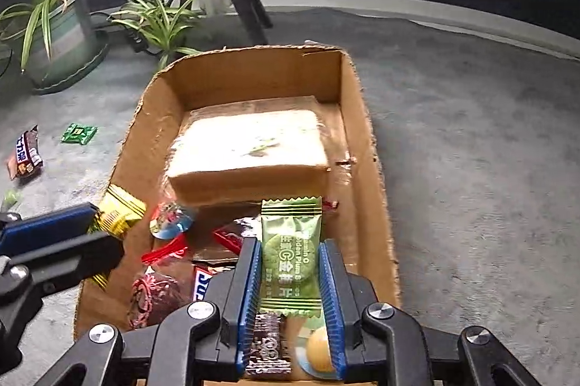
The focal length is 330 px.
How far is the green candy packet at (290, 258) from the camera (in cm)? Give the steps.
Real size: about 4.6 cm
Edge pixels: (290, 315), (291, 198)
Apparent size = sqrt((291 - 290)^2 + (315 - 198)^2) = 117 px
Depth = focal length * real size / apparent size = 330 * 4.6 / 117 = 13.0 cm
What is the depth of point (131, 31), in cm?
44.3
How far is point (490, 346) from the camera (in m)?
0.058
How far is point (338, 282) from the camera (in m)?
0.094
